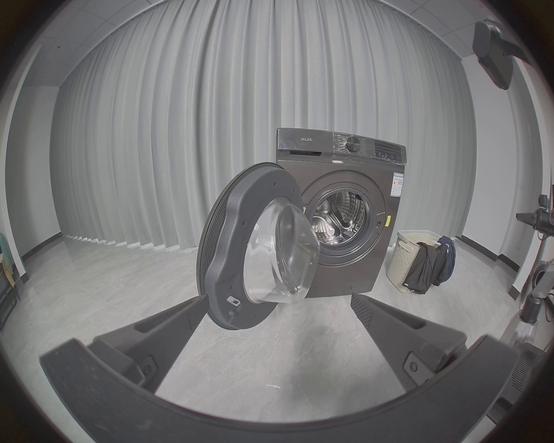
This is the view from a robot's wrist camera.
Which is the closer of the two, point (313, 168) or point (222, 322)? Point (222, 322).
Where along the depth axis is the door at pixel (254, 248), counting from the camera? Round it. Roughly 11 in.
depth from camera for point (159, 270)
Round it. Roughly 37 in.
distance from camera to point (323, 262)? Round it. Roughly 27 in.
